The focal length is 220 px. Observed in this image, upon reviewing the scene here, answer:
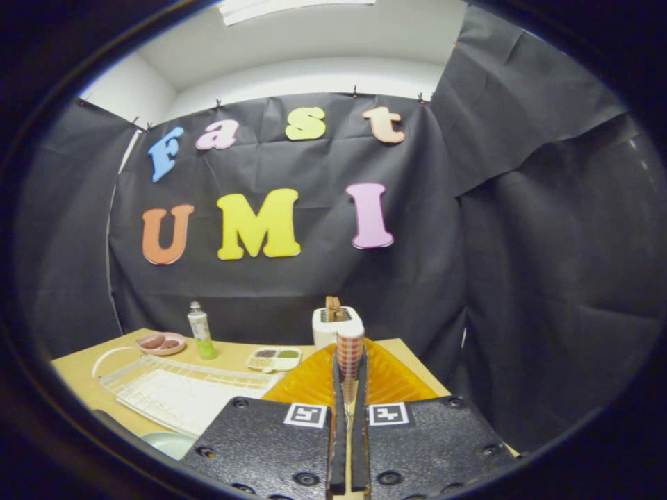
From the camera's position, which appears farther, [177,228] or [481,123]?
[177,228]

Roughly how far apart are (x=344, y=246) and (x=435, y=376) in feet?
2.626

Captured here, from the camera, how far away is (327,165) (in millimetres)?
929

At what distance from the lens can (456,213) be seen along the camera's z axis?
86.7 centimetres

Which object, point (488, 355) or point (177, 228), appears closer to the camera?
point (488, 355)

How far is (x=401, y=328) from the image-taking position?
0.841 meters

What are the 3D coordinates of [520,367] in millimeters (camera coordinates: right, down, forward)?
(570, 417, 401)

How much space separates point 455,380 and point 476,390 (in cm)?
18.1

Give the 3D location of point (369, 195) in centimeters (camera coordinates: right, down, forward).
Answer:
(14.6, -26.2, 90.4)

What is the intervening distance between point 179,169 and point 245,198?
1.485ft

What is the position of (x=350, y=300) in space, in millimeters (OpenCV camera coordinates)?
(64, 224, 849)

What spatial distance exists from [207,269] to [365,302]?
2.170ft

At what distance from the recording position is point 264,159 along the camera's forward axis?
2.947 feet

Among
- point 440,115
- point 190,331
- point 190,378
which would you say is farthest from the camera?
point 440,115

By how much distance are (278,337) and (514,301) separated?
0.869 metres

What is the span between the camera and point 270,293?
82.7 centimetres

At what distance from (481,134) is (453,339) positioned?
1001mm

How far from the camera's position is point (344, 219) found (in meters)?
0.888

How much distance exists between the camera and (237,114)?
90.5cm

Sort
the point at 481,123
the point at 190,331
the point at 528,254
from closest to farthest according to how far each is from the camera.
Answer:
1. the point at 528,254
2. the point at 481,123
3. the point at 190,331

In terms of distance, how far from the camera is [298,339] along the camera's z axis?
0.807 meters

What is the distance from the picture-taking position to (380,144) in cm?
95.5
